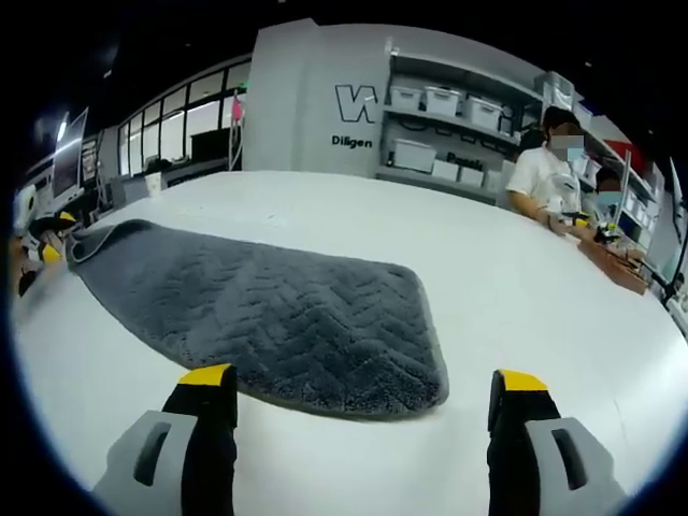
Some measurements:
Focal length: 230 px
The camera depth at point column 362, row 320 is 0.17 m.
The estimated depth of point column 185, row 341 from the camera is 0.13 m.
Out of point column 417, row 176 and point column 319, row 461, the one further from the camera is point column 417, row 176.
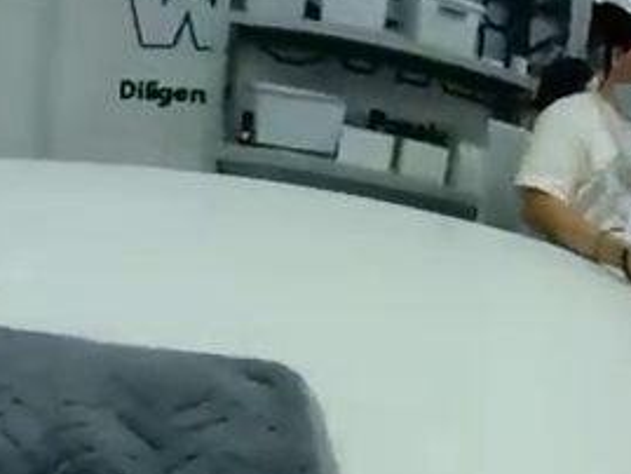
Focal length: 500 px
The camera depth at point column 22, row 360 is 0.20 m.
The estimated depth of point column 78, row 59 from the camera is 2.32 m.
Out of point column 531, row 367 and point column 475, row 254, the one further from the camera is point column 475, row 254.
